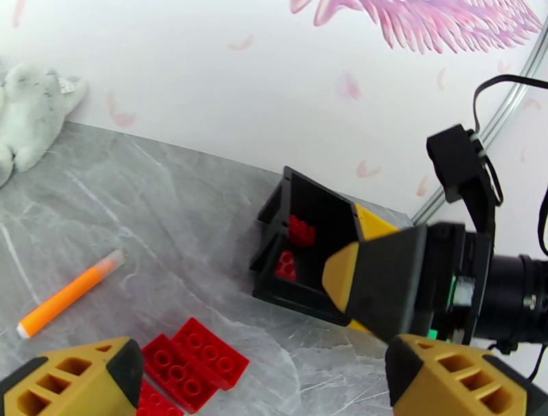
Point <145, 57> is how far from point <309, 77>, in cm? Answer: roughly 25.0 cm
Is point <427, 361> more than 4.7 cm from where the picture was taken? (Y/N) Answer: Y
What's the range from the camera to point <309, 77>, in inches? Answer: 16.2 in, roughly.
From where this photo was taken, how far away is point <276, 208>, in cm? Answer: That's 37.8 cm.
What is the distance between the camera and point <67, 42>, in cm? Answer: 26.2 cm.
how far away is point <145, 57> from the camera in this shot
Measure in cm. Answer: The camera is 32.6 cm from point <145, 57>.
